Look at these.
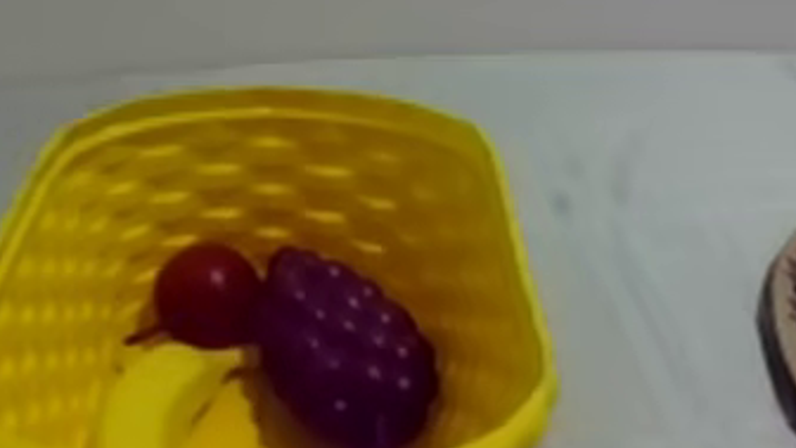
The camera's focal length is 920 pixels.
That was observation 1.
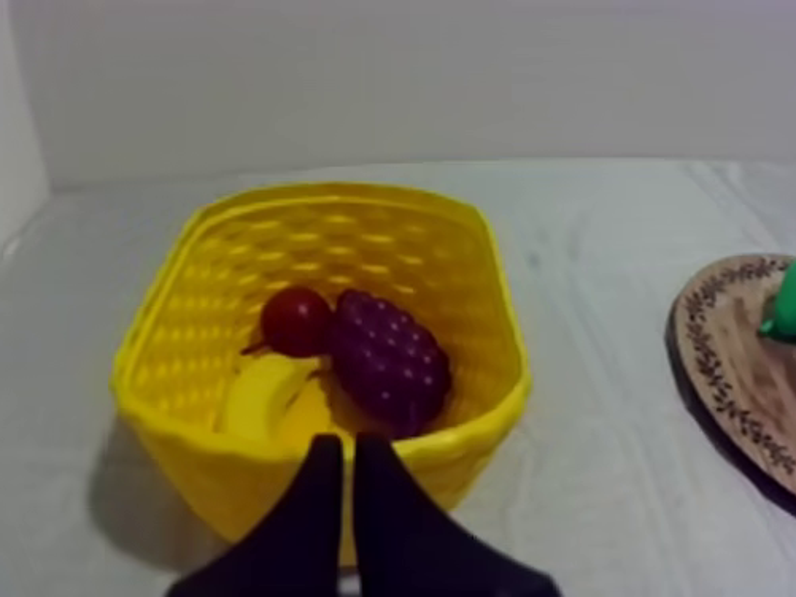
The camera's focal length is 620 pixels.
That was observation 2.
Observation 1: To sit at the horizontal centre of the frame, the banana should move right.
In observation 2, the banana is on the left.
